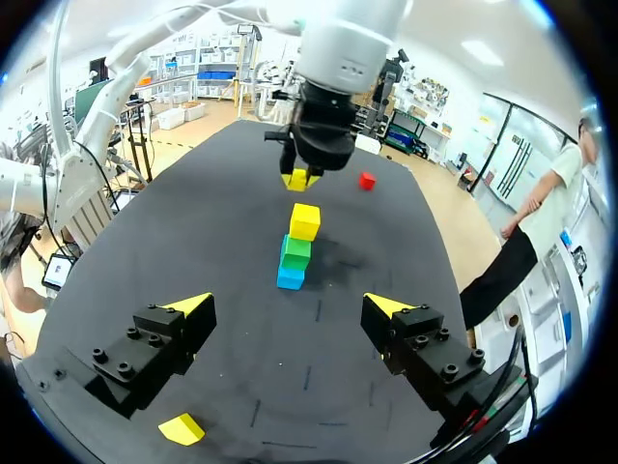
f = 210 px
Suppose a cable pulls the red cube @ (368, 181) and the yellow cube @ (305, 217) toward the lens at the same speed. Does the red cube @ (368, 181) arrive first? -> No
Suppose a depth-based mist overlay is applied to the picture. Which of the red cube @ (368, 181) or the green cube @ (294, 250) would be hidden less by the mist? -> The green cube
